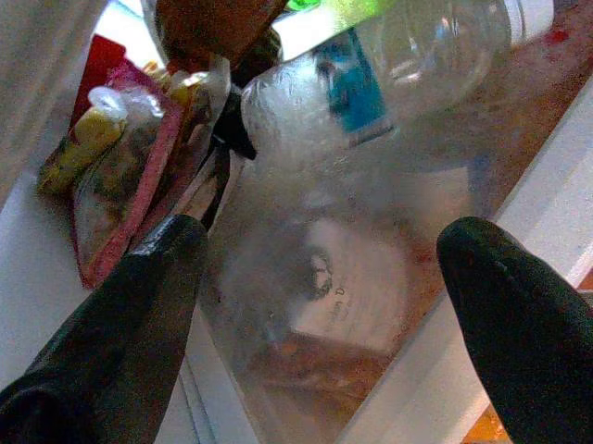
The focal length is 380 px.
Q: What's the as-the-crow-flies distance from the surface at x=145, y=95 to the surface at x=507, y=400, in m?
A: 0.322
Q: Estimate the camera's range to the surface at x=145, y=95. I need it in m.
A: 0.311
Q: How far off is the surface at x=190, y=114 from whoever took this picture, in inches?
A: 11.6
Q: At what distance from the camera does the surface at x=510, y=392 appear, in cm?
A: 7.2
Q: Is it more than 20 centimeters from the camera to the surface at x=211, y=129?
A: yes
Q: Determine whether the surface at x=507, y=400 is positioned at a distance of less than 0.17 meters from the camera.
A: yes
